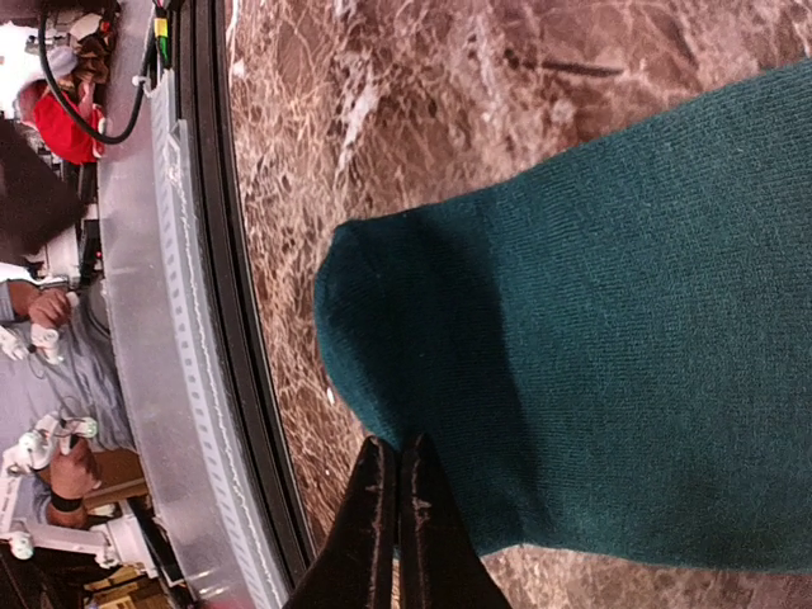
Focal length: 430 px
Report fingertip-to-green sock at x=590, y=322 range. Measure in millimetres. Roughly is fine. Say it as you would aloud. Forty-four millimetres
